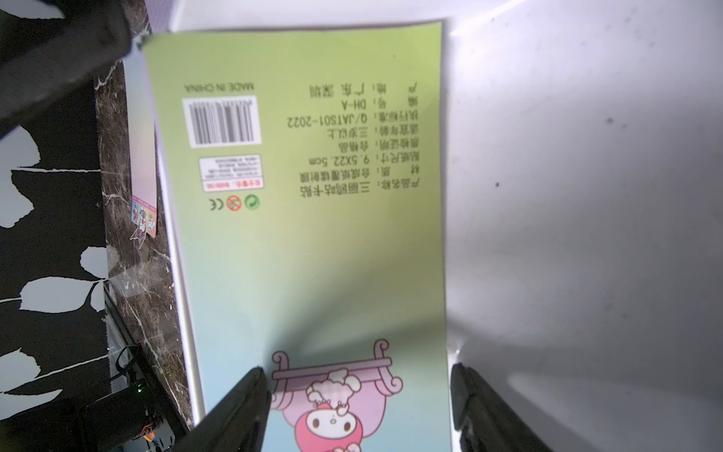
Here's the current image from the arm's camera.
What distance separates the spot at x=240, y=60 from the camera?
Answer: 7.9 centimeters
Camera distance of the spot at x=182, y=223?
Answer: 8.4 centimeters
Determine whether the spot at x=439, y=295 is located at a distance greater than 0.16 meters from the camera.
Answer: No
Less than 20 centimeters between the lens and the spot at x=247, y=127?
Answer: Yes
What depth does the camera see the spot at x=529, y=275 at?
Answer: 8.3 centimeters
